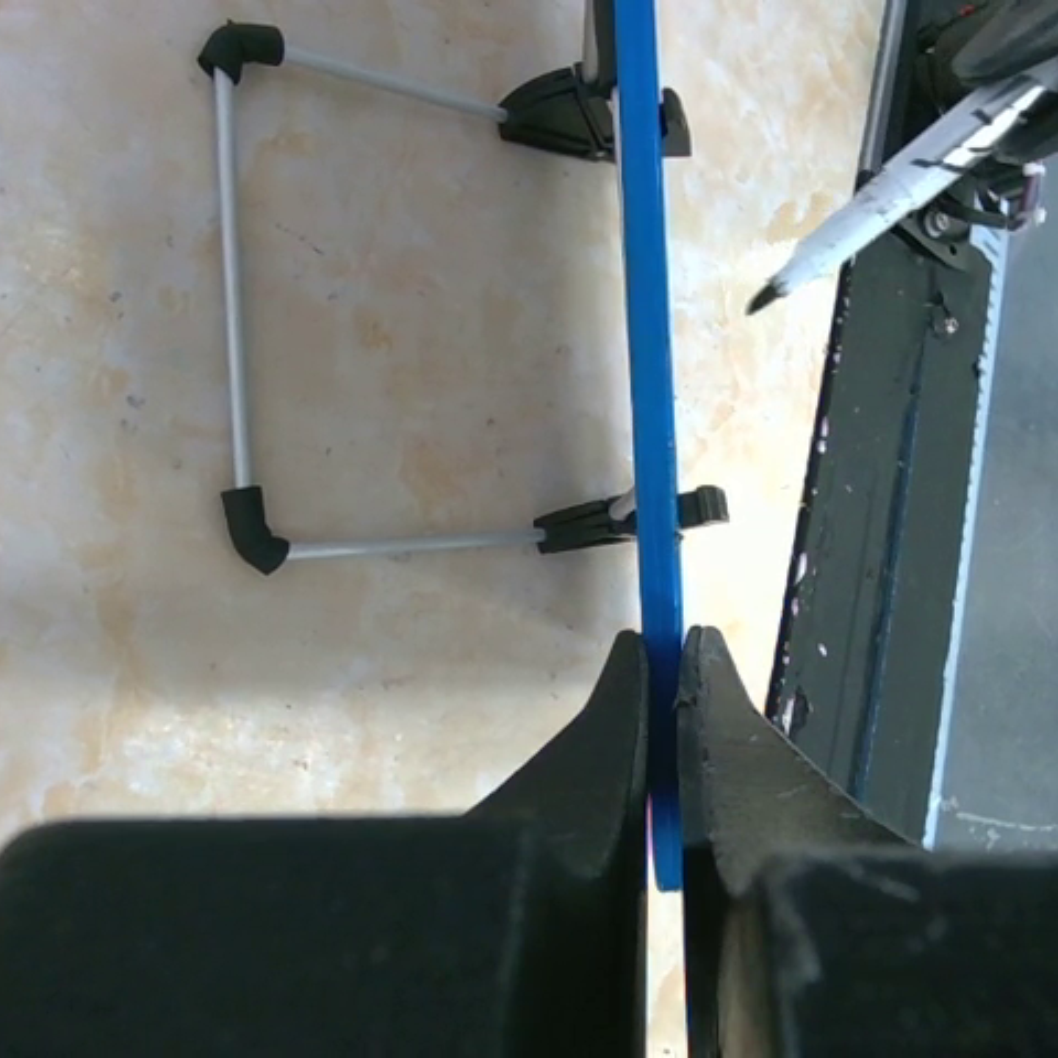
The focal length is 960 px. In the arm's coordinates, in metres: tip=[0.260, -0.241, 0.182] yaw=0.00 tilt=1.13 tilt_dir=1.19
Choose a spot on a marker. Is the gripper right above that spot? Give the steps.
Marker: at (957, 142)
Spot straight below the gripper: (312, 650)
Error right in the picture ≈ 0.044 m
Error up in the picture ≈ 0.090 m
Picture right, in the arm's axes = (cos(yaw), sin(yaw)) = (cos(0.00), sin(0.00)) = (1.000, 0.000)
Picture up, in the arm's axes = (-sin(yaw), cos(yaw)) = (0.000, 1.000)
Move = error right × picture right + error up × picture up = 0.044 × (1.000, 0.000) + 0.090 × (0.000, 1.000) = (0.044, 0.090) m
Target = tip + move = (0.260, -0.241) + (0.044, 0.090) = (0.304, -0.151) m
Length of the move = √(0.044² + 0.090²) = 0.100 m
Lined up (within 0.02 m)? 0.100 ≥ 0.02, so no
